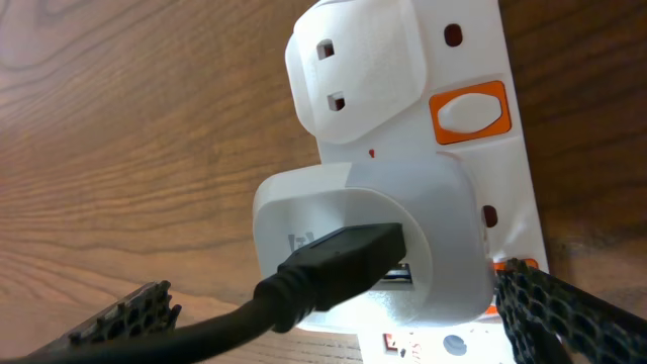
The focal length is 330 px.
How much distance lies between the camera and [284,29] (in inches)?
5.95

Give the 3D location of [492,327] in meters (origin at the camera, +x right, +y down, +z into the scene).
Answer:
(0.053, 0.045, 0.100)

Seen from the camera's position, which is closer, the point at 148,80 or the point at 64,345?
the point at 64,345

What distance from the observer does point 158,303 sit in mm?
89

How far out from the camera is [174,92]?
194mm

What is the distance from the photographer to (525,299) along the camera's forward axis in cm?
8.1

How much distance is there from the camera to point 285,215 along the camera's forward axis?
0.304 feet

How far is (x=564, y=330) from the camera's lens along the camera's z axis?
0.068 m

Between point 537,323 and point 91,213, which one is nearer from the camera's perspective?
point 537,323

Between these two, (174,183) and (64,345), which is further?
(174,183)

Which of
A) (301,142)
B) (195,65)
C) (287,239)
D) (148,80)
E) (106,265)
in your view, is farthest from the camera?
(106,265)

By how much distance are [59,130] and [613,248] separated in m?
0.359

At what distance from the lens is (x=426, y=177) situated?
7.8cm

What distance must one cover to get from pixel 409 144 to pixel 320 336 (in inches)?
4.45

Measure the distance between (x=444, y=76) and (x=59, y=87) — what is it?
0.984 feet

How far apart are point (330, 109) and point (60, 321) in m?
0.376

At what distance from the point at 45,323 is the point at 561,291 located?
45.5 cm

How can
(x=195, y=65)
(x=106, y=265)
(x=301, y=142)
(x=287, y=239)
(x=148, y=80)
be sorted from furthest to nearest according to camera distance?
(x=106, y=265) > (x=148, y=80) > (x=195, y=65) > (x=301, y=142) > (x=287, y=239)

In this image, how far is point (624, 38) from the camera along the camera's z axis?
0.312ft

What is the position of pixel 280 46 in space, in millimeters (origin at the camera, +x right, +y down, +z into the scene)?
(-19, -63, 154)

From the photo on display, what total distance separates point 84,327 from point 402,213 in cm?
7.3

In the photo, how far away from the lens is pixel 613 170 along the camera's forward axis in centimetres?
10.0

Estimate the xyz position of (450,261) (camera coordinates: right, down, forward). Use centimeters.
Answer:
(2.9, 1.8, 7.3)
